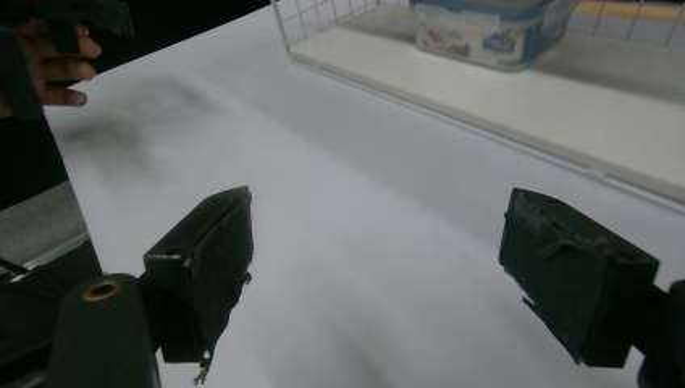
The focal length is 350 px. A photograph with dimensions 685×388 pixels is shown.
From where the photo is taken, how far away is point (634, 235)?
0.181 meters

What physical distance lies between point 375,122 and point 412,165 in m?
0.067

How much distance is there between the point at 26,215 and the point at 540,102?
1730 millimetres

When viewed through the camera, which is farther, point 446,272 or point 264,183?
point 264,183

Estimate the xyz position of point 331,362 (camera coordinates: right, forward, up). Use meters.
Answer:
(-0.005, 0.162, -0.079)

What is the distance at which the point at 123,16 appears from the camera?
0.977ft

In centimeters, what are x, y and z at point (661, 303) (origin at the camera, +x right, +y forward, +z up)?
(5.8, 6.3, -2.0)

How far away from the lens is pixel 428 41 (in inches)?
12.84

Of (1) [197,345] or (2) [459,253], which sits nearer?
(1) [197,345]

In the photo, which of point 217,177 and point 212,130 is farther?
point 212,130

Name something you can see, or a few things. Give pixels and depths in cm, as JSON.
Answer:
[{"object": "container", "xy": [485, 25], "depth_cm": 27.1}]

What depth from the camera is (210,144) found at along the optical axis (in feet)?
1.043

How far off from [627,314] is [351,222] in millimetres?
164

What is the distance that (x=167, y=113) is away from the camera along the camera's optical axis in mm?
380

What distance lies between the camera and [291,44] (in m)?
0.454

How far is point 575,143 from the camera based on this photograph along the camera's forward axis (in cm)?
21.7

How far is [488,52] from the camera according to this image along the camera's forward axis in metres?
0.285

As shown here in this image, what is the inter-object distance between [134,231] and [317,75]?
9.36 inches
